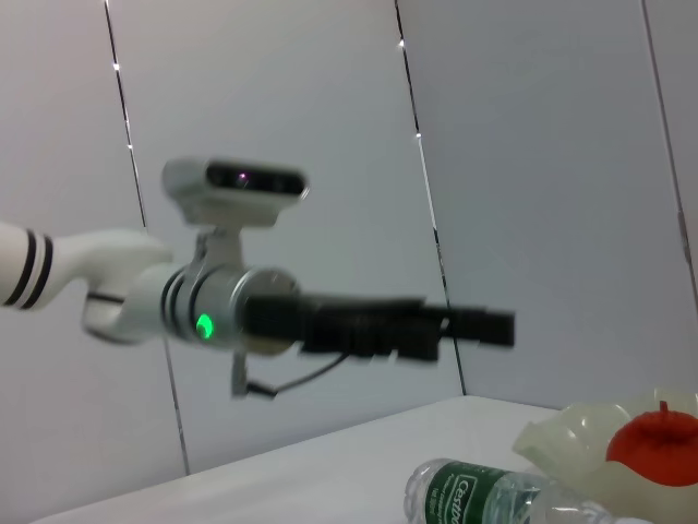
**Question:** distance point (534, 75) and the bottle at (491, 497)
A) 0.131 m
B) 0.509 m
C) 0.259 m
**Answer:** B) 0.509 m

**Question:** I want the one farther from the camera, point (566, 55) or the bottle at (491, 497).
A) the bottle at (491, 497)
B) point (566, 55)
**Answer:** B) point (566, 55)

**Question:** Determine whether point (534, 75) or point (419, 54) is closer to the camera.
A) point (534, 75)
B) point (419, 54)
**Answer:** A) point (534, 75)

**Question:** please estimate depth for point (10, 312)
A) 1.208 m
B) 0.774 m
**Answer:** B) 0.774 m

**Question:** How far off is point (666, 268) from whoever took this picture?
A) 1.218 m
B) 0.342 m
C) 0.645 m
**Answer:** C) 0.645 m

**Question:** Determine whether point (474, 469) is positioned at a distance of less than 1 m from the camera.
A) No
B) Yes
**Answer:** B) Yes

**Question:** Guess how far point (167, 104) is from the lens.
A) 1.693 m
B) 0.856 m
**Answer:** B) 0.856 m

